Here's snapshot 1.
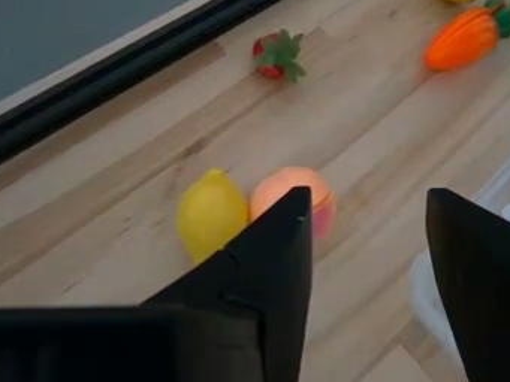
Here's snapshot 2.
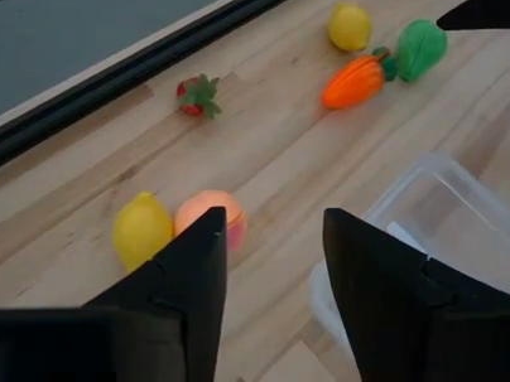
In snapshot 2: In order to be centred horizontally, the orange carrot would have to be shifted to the left.
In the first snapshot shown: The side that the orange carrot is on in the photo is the right.
